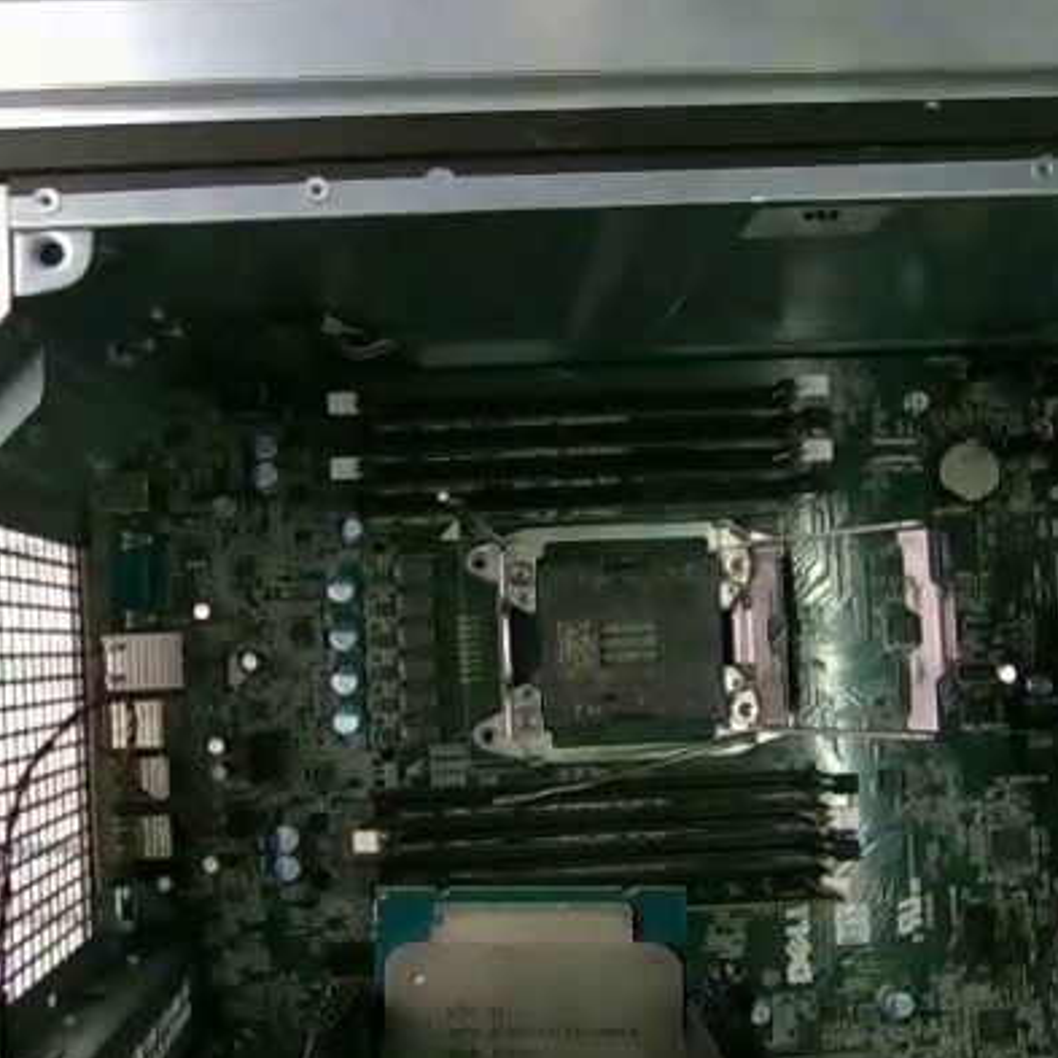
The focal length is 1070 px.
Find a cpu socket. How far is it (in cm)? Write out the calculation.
Pixel: (642, 631)
Opposite edges: (502, 646), (784, 635)
Size in the image = √((784 - 502)² + (646 - 635)²) = 282 px
Real size ≈ 9.0 cm
Depth = focal length · real size / size in the image = 1070 · 9.0 / 282 = 34.1 cm
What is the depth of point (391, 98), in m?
0.365
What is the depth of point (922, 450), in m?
0.351
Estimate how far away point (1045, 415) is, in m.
0.351
